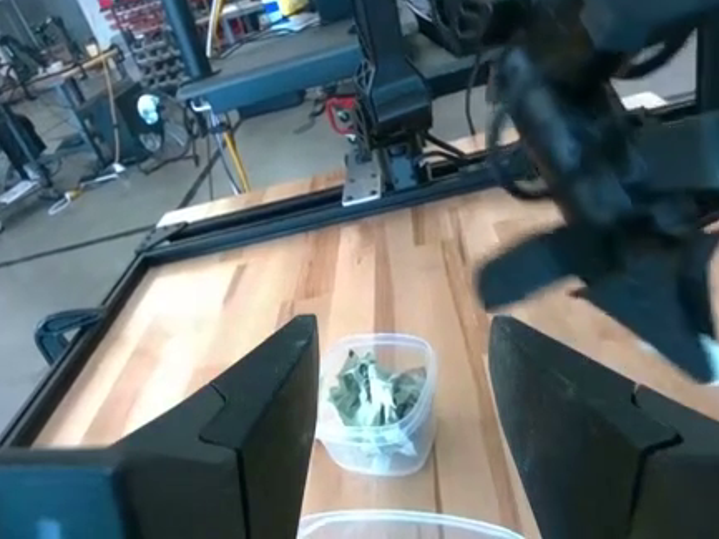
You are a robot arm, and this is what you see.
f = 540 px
Operator: Up or down in my own frame, to aim at the small bin at 382,450?
Robot: down
Operator: how much further does the gripper need to advance to be level with the small bin at 382,450
[centimeters] Round it. Write numbers in words.
Robot: seventeen centimetres
